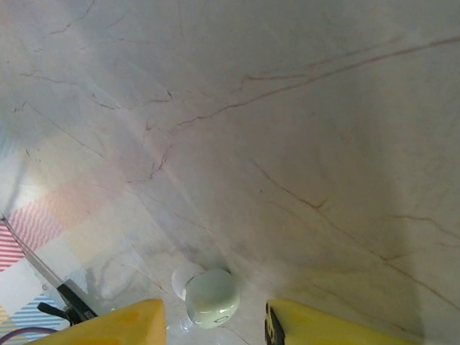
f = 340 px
the loose mint earbud how wide
Around 18mm, I'd say.

I'd like the distance from the camera to the loose mint earbud.
101mm, roughly.

